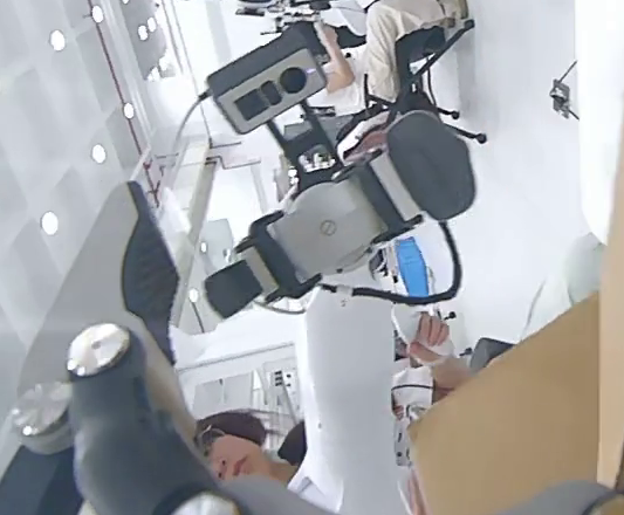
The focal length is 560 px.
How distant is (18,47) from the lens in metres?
5.359

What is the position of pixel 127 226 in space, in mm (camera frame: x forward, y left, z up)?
(112, 34, 6)

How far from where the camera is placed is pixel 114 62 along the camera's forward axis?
6287mm

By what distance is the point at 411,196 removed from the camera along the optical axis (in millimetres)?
299

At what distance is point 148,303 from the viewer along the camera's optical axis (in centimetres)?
10.6

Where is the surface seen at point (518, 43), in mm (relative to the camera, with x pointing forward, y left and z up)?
(1949, -750, 809)

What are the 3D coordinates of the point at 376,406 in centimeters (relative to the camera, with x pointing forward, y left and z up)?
(48.9, -5.0, -12.2)

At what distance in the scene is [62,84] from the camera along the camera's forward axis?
232.11 inches

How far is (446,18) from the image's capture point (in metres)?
2.423

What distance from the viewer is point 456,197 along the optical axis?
0.941 ft

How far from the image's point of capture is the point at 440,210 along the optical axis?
0.292 meters

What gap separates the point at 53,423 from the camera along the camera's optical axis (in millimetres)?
91
